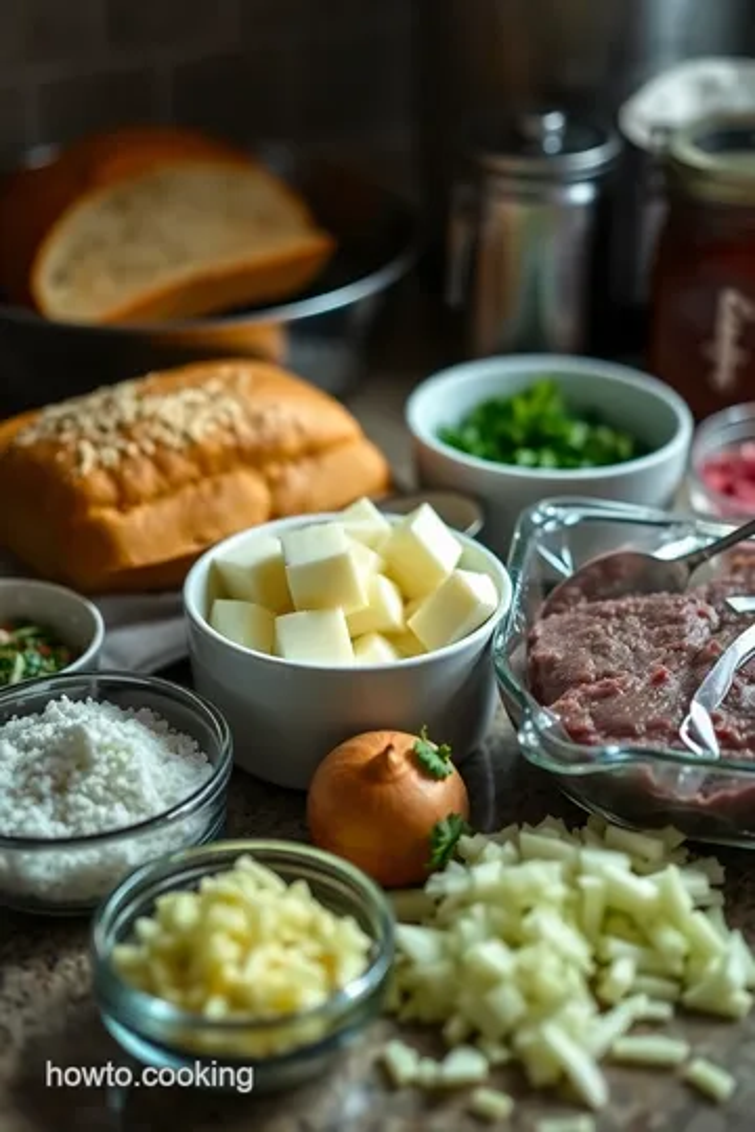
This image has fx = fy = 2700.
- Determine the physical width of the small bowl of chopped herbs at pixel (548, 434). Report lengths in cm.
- 13 cm.
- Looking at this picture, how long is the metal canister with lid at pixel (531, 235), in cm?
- 12 cm.
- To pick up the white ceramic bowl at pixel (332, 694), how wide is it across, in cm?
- 11 cm.
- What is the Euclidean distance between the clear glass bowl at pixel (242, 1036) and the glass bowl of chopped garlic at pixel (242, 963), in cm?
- 3 cm.
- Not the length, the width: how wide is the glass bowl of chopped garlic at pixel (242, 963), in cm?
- 10 cm.
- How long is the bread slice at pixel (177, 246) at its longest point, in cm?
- 14 cm.
